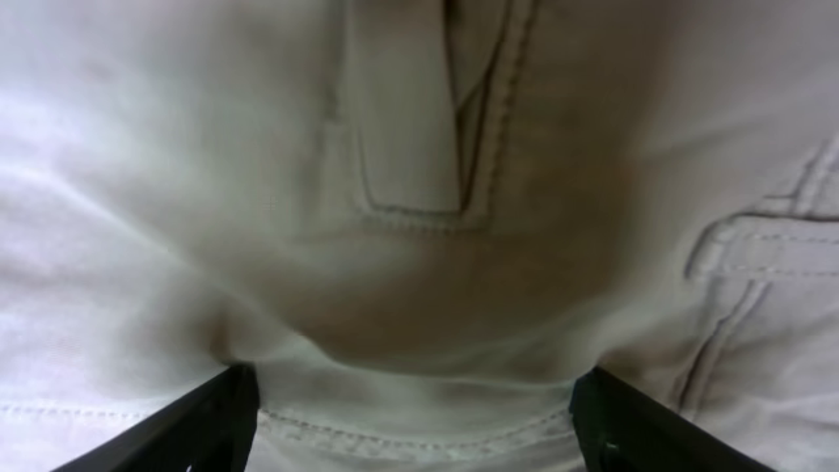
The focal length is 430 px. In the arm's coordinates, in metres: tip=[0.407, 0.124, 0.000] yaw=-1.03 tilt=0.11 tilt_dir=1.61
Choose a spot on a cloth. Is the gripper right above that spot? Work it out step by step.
Cloth: at (307, 237)
Where the gripper would land: (415, 388)
Offset right in the image ≈ -0.019 m
Offset up in the image ≈ 0.038 m
Image right, in the arm's axes = (cos(yaw), sin(yaw)) = (cos(-1.03), sin(-1.03)) = (0.515, -0.857)
Image up, in the arm's axes = (-sin(yaw), cos(yaw)) = (0.857, 0.515)
Move = offset right × image right + offset up × image up = -0.019 × (0.515, -0.857) + 0.038 × (0.857, 0.515) = (0.023, 0.036) m
Target = tip + move = (0.407, 0.124) + (0.023, 0.036) = (0.430, 0.160) m
Length of the move = √(0.023² + 0.036²) = 0.043 m
Lined up (within 0.02 m)? 0.043 ≥ 0.02, so no
